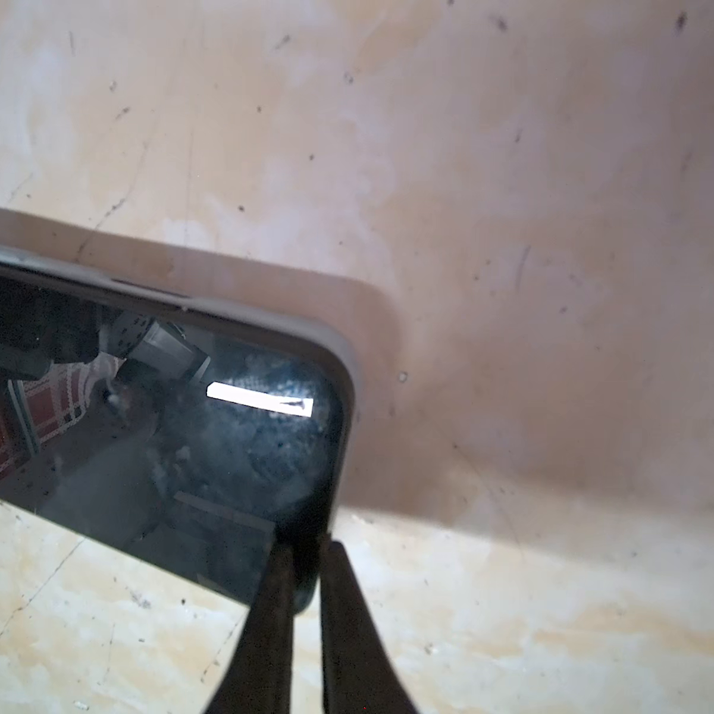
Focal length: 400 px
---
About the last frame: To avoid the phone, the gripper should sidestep right.
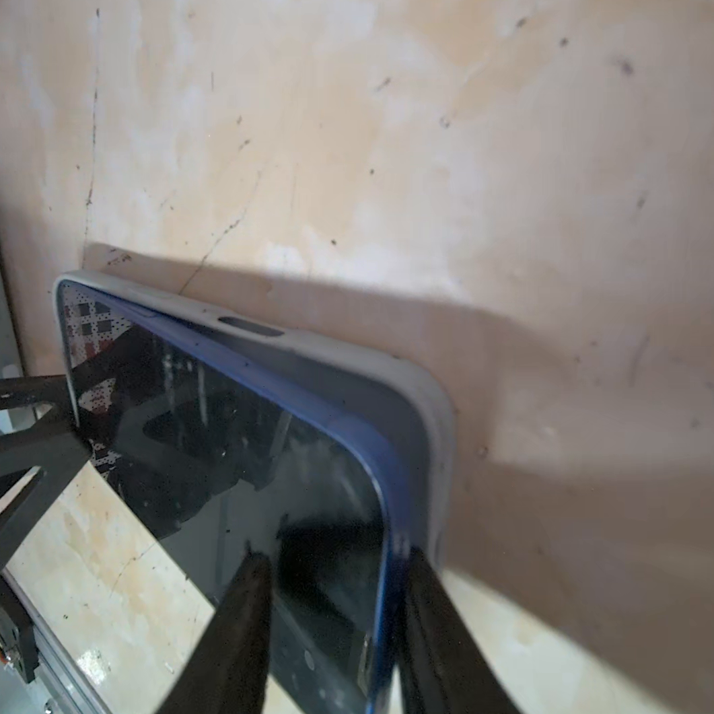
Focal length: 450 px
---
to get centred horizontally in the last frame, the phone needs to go right.
